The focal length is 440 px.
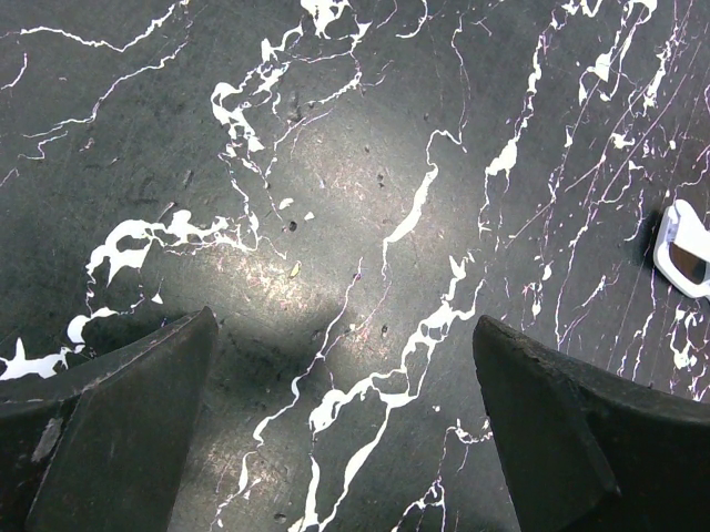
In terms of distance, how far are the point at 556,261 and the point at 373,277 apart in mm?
118

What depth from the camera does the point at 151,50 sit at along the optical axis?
0.171m

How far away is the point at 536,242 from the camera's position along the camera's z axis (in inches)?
9.64

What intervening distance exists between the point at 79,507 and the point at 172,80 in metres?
0.154

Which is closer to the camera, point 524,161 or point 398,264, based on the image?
point 398,264

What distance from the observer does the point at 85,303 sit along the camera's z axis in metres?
0.157

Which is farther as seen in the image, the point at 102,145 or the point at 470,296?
the point at 470,296

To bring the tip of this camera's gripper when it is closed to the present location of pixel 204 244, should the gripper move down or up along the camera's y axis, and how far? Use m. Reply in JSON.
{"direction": "up", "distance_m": 0.029}

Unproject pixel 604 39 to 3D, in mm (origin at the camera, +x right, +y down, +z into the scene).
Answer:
(166, -149, 278)

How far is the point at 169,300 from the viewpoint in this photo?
0.169m

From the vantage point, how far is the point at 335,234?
0.648ft

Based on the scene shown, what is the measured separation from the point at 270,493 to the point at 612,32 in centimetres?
33.8

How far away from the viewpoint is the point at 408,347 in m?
0.209

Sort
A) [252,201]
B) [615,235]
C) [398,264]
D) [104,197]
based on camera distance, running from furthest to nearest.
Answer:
1. [615,235]
2. [398,264]
3. [252,201]
4. [104,197]

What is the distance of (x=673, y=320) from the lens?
0.289 m

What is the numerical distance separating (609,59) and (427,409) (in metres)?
0.252

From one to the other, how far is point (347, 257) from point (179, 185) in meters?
0.077

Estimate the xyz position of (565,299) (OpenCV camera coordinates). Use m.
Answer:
(0.126, 0.018, 0.251)

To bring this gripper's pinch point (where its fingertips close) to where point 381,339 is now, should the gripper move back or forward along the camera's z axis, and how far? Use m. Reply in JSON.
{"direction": "forward", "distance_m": 0.054}

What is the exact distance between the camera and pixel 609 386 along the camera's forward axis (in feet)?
0.278

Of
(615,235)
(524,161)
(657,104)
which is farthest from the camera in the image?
(657,104)

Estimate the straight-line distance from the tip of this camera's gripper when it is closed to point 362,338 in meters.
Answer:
0.053

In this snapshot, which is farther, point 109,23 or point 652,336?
point 652,336

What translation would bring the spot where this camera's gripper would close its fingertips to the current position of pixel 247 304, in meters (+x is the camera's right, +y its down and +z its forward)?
(-0.039, -0.004, 0.031)

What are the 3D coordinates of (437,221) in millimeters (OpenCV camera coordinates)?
(45, -24, 219)

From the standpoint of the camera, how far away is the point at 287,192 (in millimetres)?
190
